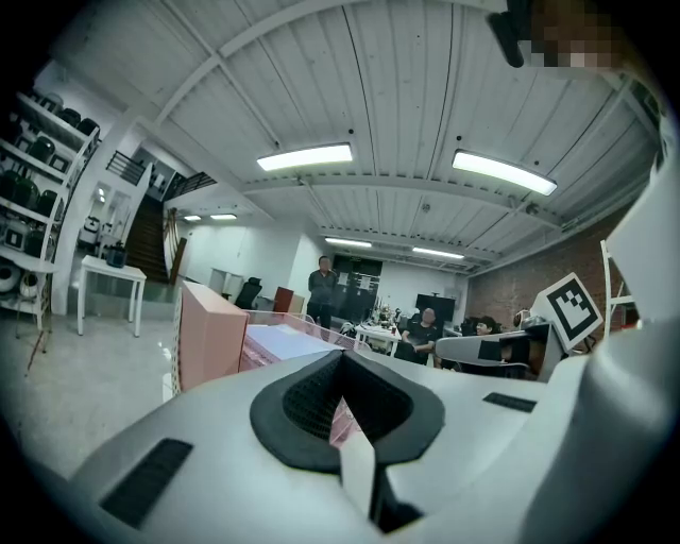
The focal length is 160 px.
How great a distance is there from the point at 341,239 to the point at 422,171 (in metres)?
2.45

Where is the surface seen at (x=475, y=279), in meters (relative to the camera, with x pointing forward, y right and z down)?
(4.077, 4.090, 0.245)

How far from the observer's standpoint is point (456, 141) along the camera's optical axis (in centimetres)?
124.4

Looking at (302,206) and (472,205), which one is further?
(302,206)

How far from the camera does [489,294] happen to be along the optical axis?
331.3 cm

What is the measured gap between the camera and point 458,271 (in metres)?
4.40

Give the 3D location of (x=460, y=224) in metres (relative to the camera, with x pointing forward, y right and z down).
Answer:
(2.714, 2.376, -0.948)

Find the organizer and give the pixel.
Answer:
[266, 345]

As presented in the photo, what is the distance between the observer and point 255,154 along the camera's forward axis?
6.690ft

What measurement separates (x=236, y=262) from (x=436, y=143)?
4921 millimetres

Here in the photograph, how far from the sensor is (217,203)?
3.77 meters

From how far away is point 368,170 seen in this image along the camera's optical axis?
6.870ft

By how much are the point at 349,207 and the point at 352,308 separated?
10.127 ft

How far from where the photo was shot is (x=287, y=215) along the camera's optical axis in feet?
13.06

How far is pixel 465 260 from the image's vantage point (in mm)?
3964

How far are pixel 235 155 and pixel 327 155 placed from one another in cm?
189.6

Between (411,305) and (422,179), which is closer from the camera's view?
(422,179)

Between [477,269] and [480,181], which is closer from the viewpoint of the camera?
[480,181]
